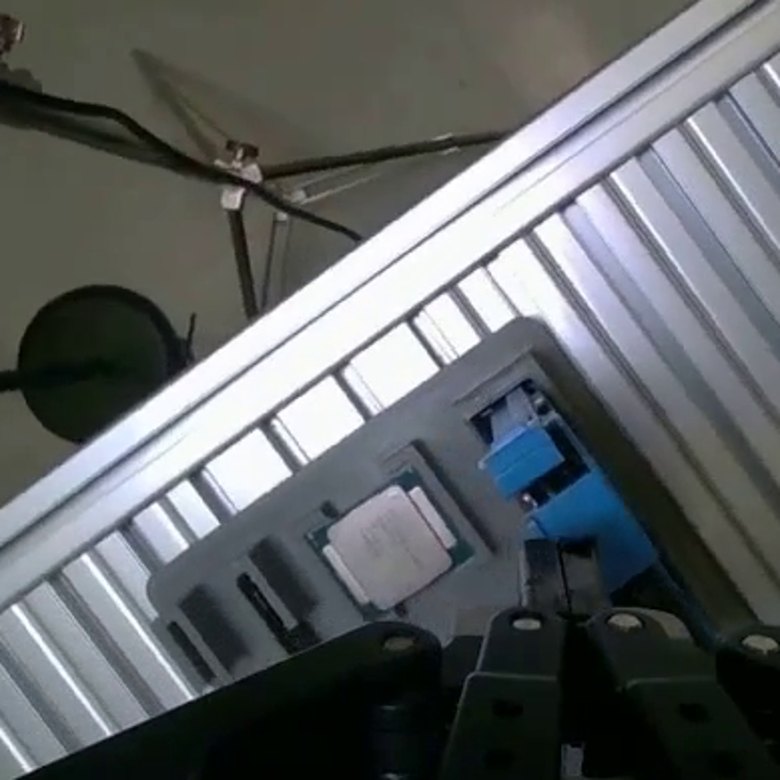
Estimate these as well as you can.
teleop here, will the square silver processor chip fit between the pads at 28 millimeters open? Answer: No
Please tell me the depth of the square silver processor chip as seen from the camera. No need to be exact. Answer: 321 millimeters
